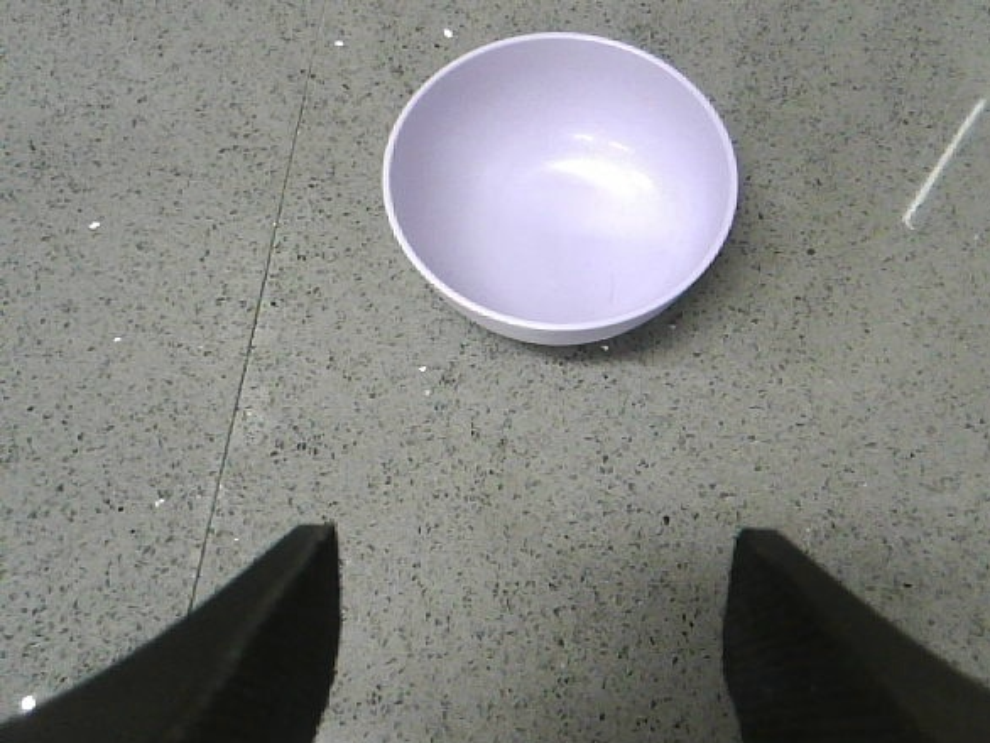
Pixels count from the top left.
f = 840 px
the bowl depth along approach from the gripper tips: 27 cm
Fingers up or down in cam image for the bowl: up
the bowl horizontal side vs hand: right
